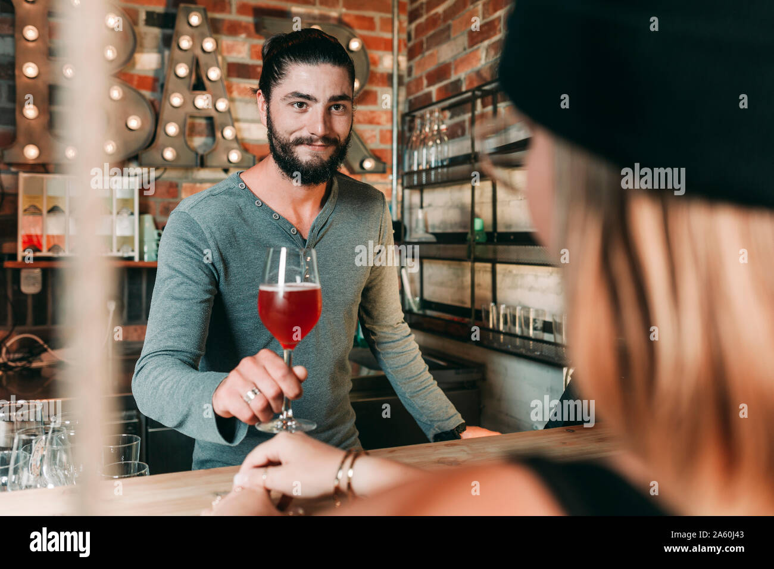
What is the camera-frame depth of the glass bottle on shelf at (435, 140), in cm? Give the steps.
Edge pixels: (434, 109), (434, 178)
Physical size parallel to the image plane ~ 30.2 cm
Size in pixels = 178 - 109 = 69 px
Focal length ~ 630 px
Depth = focal length * physical size / size in pixels = 630 * 30.2 / 69 = 275.7 cm
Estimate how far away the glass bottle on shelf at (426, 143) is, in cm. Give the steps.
Edge pixels: (425, 114), (425, 183)
Physical size parallel to the image plane ~ 31.4 cm
Size in pixels = 183 - 114 = 69 px
Depth = focal length * physical size / size in pixels = 630 * 31.4 / 69 = 286.7 cm
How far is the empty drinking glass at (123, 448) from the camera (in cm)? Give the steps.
Edge pixels: (105, 449), (140, 449)
Physical size parallel to the image plane ~ 5.9 cm
Size in pixels = 140 - 105 = 35 px
Depth = focal length * physical size / size in pixels = 630 * 5.9 / 35 = 106.2 cm
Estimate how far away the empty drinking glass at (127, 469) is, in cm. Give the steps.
Edge pixels: (105, 471), (148, 467)
Physical size parallel to the image plane ~ 6.9 cm
Size in pixels = sqrt((148 - 105)**2 + (471 - 467)**2) = 43 px
Depth = focal length * physical size / size in pixels = 630 * 6.9 / 43 = 101.1 cm
